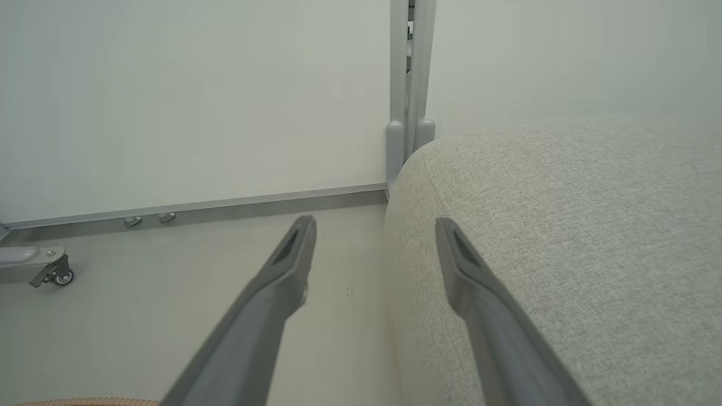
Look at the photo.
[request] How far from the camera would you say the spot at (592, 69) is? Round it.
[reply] 57 cm
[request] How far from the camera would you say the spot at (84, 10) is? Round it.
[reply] 44 cm
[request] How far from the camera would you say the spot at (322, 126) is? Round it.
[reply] 60 cm
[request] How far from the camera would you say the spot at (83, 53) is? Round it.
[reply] 47 cm
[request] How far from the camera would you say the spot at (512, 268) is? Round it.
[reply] 19 cm
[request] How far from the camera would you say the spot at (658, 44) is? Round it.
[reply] 55 cm
